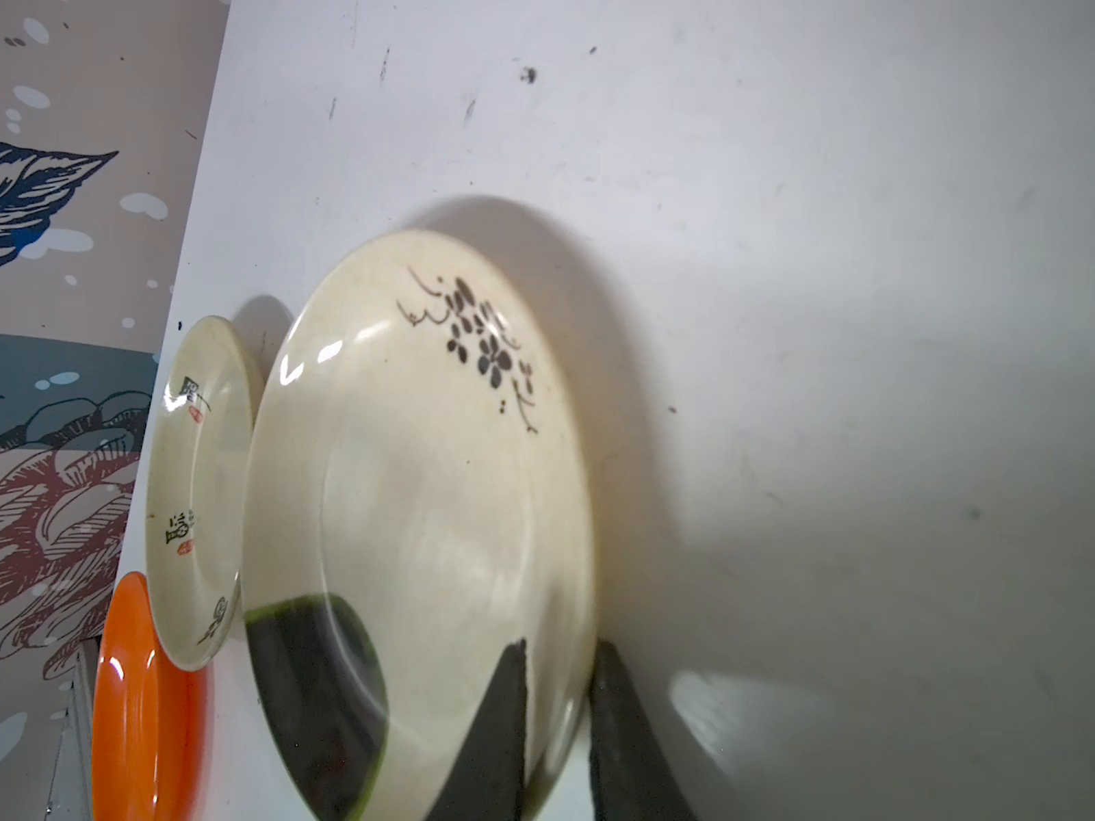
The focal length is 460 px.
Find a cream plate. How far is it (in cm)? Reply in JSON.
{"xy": [215, 386], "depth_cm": 24.1}
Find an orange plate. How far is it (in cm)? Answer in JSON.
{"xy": [133, 750], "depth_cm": 27.9}
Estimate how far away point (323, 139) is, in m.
0.20
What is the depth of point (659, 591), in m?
0.09
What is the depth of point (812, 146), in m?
0.08
